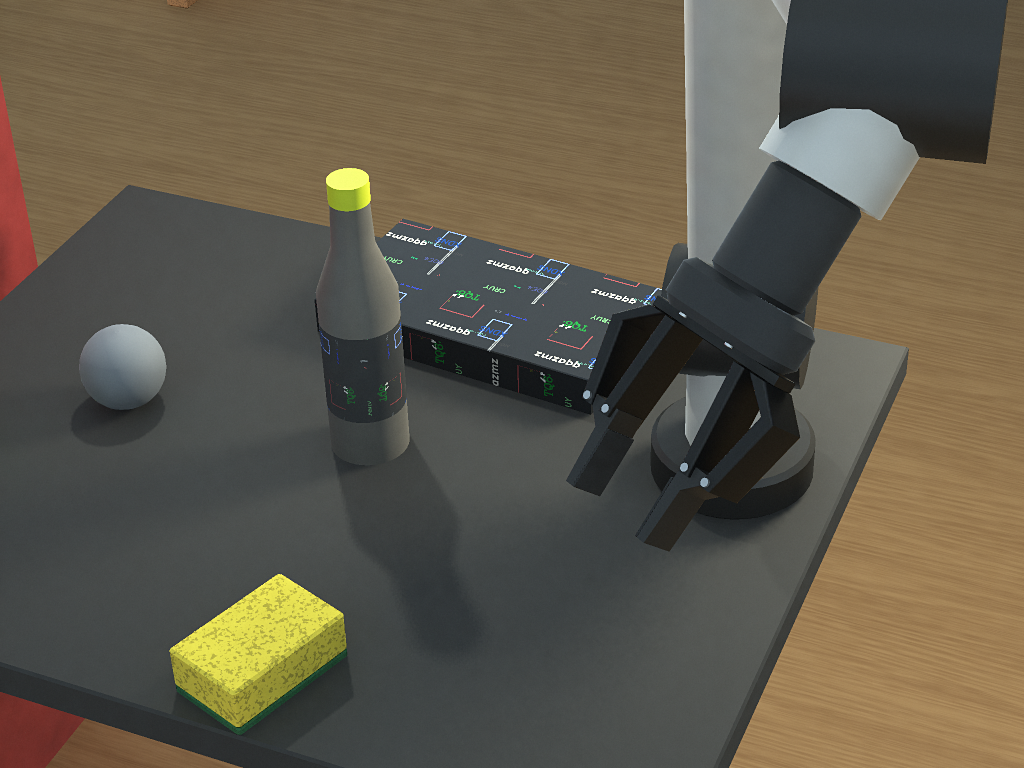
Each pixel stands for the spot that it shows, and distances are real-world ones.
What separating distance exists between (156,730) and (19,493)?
0.264 m

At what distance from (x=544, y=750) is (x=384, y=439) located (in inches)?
12.57

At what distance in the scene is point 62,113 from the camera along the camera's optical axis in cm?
341.6

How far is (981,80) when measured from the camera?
93.7 cm

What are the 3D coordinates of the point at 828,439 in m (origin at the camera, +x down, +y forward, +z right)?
(0.042, 1.531, 0.239)

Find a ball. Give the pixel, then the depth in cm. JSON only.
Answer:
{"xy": [122, 367], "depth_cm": 154.2}

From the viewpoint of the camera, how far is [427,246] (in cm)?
170.4

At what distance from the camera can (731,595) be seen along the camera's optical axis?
4.575 feet

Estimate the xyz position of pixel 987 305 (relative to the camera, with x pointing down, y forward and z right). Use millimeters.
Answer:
(-112, 2881, 677)

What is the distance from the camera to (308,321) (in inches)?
66.06

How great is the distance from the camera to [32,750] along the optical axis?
2.181m

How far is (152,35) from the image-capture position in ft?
11.952

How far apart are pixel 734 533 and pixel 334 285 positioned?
1.101ft

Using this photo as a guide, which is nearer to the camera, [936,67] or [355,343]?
[936,67]

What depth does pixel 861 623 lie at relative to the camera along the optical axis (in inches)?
92.98

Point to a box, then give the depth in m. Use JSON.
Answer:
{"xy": [503, 311], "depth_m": 1.622}

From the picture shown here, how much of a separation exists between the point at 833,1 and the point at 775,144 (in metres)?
0.073

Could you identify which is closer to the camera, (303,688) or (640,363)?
(640,363)

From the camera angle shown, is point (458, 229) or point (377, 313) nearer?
point (377, 313)
